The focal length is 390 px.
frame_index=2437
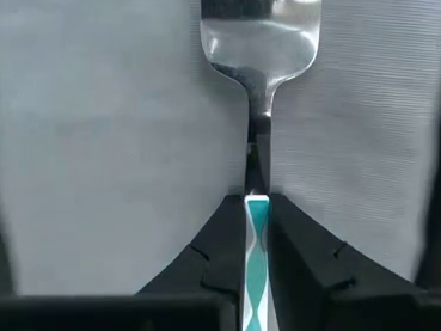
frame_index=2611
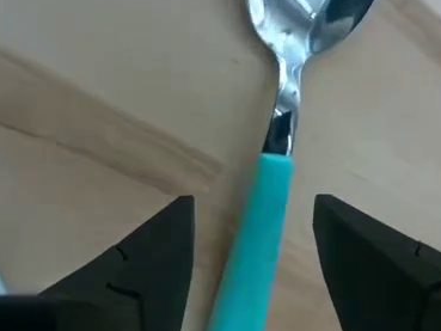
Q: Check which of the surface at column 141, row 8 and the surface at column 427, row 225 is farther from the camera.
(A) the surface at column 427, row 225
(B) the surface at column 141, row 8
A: (A) the surface at column 427, row 225
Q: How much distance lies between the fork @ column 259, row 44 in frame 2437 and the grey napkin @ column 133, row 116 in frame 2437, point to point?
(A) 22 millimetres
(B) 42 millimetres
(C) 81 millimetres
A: (B) 42 millimetres
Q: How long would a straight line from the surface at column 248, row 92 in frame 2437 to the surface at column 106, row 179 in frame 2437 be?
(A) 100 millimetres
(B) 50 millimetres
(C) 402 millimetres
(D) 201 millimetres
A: (B) 50 millimetres
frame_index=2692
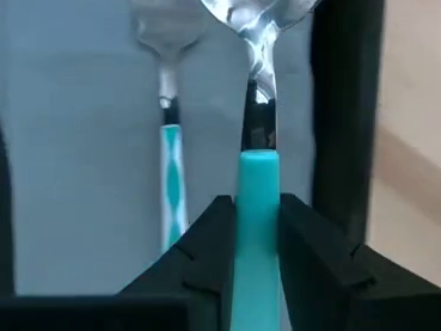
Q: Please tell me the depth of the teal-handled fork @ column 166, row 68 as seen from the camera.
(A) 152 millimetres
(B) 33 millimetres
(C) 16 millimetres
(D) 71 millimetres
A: (A) 152 millimetres
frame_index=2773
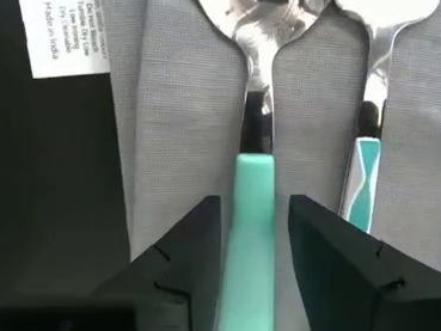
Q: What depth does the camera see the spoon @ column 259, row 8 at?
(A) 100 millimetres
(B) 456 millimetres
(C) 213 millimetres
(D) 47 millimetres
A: (A) 100 millimetres
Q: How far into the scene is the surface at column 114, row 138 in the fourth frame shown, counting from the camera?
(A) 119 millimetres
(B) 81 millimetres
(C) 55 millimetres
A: (A) 119 millimetres
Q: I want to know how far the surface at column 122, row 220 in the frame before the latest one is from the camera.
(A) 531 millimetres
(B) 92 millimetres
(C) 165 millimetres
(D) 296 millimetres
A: (C) 165 millimetres
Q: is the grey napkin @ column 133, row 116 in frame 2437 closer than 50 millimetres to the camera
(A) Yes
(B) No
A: (B) No
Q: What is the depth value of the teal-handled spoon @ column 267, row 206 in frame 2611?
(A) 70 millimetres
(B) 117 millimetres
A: (B) 117 millimetres
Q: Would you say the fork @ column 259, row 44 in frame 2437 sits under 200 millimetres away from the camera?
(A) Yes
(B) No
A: (A) Yes
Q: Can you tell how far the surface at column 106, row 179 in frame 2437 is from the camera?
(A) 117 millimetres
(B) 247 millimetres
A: (A) 117 millimetres
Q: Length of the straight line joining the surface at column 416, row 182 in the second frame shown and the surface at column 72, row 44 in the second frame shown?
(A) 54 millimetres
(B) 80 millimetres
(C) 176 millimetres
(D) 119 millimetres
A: (D) 119 millimetres
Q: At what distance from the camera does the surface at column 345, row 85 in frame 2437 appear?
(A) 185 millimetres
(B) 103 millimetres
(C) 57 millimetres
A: (B) 103 millimetres
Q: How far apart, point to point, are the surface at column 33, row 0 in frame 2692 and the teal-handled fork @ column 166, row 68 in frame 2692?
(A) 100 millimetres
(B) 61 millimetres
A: (B) 61 millimetres
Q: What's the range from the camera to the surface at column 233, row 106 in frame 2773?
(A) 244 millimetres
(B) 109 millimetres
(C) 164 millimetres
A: (B) 109 millimetres
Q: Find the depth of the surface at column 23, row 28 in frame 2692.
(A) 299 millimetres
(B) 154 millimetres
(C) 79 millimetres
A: (B) 154 millimetres
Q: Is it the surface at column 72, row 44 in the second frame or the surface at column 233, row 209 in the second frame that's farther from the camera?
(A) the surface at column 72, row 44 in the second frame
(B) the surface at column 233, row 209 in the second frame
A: (B) the surface at column 233, row 209 in the second frame
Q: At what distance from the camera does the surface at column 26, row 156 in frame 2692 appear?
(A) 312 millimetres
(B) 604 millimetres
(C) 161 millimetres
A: (C) 161 millimetres
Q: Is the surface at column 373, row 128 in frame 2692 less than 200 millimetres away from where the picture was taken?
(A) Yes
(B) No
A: (A) Yes
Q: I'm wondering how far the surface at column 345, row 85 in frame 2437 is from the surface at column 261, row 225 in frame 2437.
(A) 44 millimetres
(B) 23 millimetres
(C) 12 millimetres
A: (A) 44 millimetres
